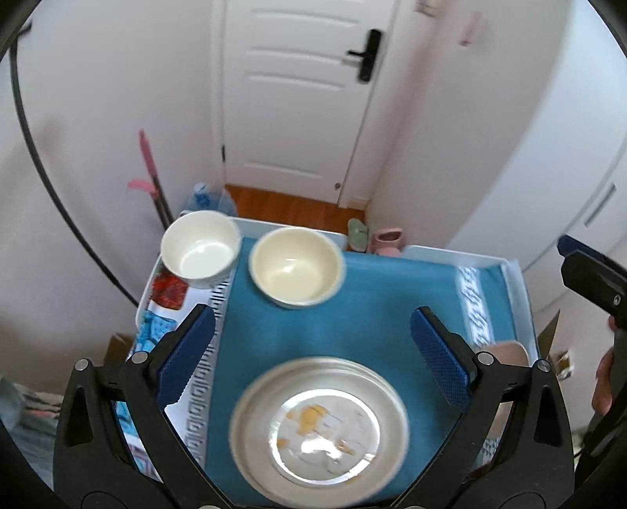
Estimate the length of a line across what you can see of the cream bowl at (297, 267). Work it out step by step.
Actual size ≈ 12.5 cm
Edge pixels: (248, 267), (345, 267)
Apparent size = 345 − 248 = 97 px
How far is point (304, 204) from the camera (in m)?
1.47
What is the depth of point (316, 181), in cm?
139.6
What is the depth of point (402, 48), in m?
0.72
